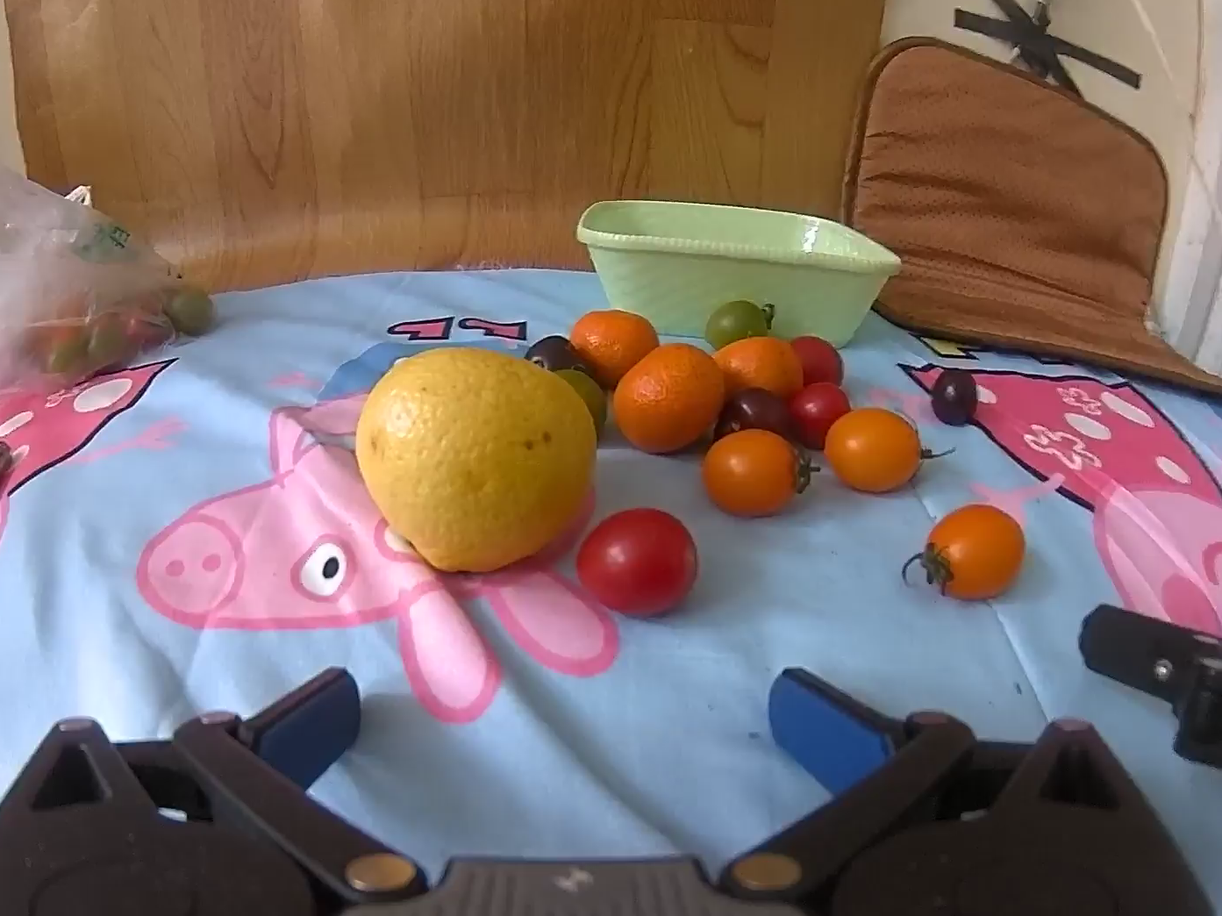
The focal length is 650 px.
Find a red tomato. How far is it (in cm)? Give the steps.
Location: (637, 561)
Edges: (593, 528), (687, 595)
Span in pixels = sqrt((687 - 593)**2 + (595 - 528)**2) = 115 px
Physical span ~ 2.9 cm
Distance = focal length * physical span / span in pixels = 650 * 2.9 / 115 = 16.4 cm
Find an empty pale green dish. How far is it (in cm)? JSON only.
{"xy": [733, 269], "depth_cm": 28.9}
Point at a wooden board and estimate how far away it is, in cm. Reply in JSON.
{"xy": [435, 89], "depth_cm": 39.6}
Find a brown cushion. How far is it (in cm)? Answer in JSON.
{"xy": [1014, 212], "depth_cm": 41.1}
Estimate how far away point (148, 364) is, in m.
0.31
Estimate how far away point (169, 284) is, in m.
0.35
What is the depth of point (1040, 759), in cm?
7.1
